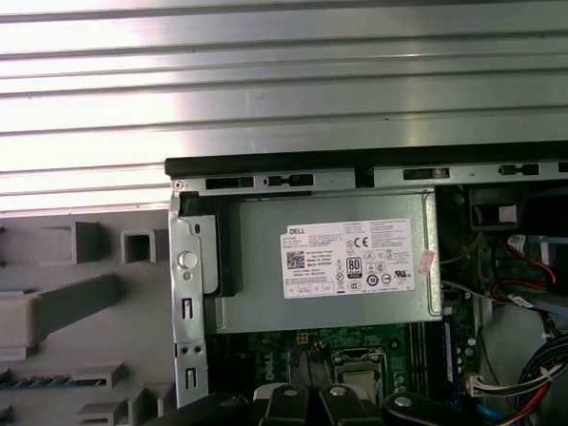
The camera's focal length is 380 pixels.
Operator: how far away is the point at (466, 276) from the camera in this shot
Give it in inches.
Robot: 14.5 in
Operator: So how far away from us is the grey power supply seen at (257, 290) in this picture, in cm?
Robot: 21.9 cm
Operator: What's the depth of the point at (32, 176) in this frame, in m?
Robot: 0.377 m
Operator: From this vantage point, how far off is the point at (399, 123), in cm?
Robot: 38.7 cm
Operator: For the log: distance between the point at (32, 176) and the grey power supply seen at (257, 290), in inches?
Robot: 11.7 in
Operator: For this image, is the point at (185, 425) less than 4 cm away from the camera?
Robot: nope
